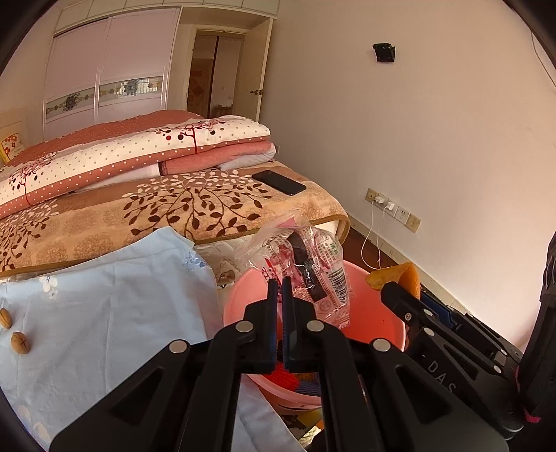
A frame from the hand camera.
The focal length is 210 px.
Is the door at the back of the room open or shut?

Open

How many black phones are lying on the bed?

One

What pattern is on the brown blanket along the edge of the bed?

Dark leaf-like shapes

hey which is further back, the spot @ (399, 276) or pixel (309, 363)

spot @ (399, 276)

